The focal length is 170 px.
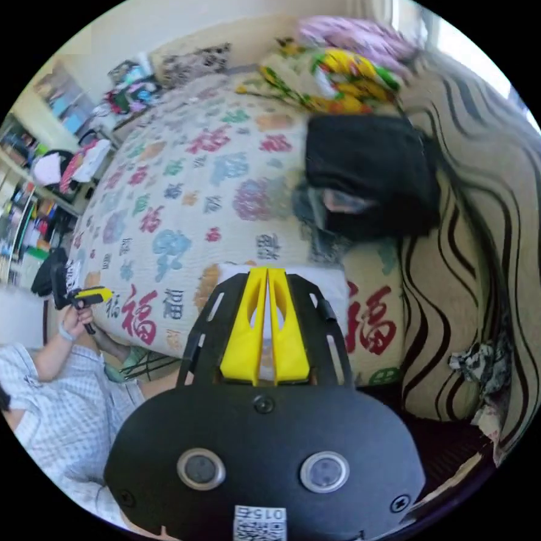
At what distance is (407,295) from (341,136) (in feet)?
1.525

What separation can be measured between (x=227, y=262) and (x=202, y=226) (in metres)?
0.168

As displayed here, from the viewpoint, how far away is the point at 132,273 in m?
0.536

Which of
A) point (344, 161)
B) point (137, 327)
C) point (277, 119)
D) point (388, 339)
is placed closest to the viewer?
point (344, 161)

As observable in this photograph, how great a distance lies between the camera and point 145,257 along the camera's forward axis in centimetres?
54.7

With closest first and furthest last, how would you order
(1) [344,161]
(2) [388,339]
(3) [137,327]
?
1. (1) [344,161]
2. (2) [388,339]
3. (3) [137,327]

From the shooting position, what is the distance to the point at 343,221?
404 mm

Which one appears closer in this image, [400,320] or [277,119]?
[400,320]

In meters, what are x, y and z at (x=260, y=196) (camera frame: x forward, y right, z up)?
(0.556, -0.035, 0.255)

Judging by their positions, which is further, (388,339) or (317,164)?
(388,339)

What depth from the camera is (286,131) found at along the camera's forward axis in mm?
644

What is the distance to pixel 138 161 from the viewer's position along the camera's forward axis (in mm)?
736

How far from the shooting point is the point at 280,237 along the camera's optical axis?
1.689 feet

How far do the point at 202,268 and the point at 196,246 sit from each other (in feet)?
0.260

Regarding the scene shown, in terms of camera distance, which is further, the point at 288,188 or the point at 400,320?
the point at 288,188

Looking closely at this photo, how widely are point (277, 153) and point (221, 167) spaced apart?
235mm

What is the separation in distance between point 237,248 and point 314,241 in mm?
236

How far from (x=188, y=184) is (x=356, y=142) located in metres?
0.619

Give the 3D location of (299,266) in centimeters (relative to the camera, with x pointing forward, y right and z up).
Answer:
(48.9, 8.3, 1.3)

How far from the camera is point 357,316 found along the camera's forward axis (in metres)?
0.443

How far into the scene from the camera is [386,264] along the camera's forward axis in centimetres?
46.7

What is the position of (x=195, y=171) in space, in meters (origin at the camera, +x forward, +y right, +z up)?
(0.621, -0.319, 0.422)

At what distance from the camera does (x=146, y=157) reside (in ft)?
2.386
